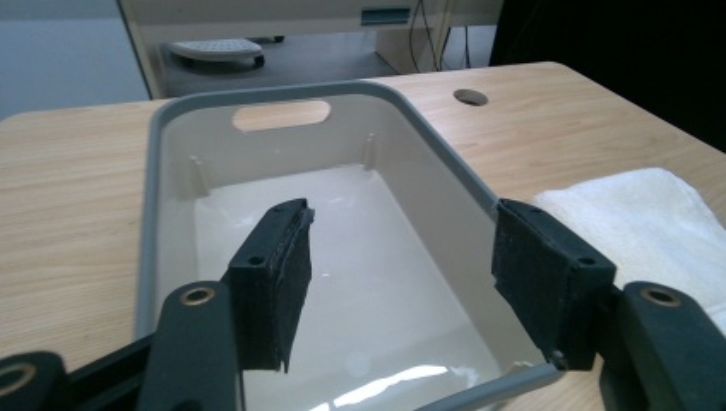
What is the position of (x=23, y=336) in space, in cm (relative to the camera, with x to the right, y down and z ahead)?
(-20.9, 8.0, 22.7)

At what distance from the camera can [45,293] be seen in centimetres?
24.8

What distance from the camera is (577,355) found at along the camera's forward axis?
0.074 meters

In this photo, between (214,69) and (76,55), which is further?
(214,69)

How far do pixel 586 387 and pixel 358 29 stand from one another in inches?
58.17

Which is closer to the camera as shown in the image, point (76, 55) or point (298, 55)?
point (76, 55)

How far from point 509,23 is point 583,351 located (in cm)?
155.3

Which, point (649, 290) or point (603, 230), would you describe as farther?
point (603, 230)

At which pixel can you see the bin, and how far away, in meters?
(343, 249), 0.297 meters

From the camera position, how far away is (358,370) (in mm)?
229

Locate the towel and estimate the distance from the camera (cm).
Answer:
(649, 206), 29.9 cm

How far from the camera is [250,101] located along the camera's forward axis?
11.90 inches

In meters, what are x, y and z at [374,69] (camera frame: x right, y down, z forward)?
(0.056, -0.708, 1.927)

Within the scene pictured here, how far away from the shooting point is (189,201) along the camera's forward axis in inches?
11.92

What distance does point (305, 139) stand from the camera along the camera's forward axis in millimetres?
340

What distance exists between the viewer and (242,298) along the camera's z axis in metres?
0.071

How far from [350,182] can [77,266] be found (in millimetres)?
223

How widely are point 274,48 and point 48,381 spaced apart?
2201mm

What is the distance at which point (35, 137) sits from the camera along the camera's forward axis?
36.8cm
